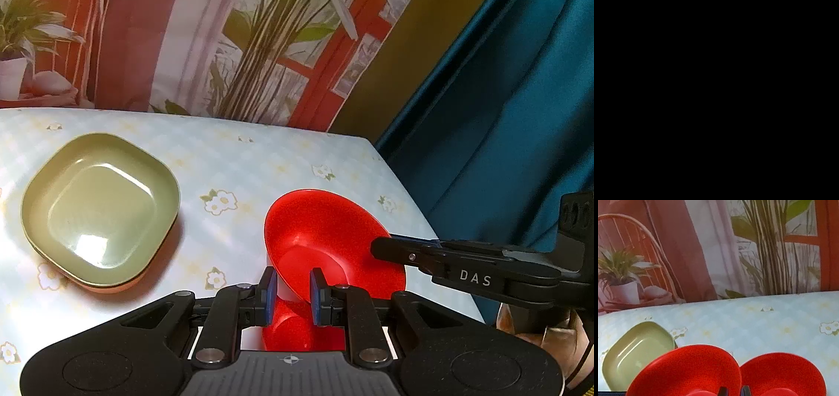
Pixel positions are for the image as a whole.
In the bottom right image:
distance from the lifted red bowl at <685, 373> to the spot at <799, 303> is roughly 12.0 inches
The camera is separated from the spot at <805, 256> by 17.3 inches.
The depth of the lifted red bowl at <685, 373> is 7.9 inches.
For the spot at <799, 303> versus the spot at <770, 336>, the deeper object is the spot at <799, 303>.
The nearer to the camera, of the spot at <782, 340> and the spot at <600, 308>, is the spot at <782, 340>.
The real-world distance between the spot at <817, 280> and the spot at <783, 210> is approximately 7.1 inches.
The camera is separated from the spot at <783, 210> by 15.9 inches.
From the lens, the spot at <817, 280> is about 18.0 inches away.
